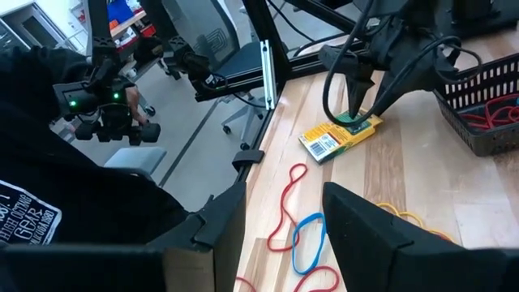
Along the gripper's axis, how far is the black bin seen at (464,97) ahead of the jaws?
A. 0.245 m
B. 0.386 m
A.
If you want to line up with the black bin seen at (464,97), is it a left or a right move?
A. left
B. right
B.
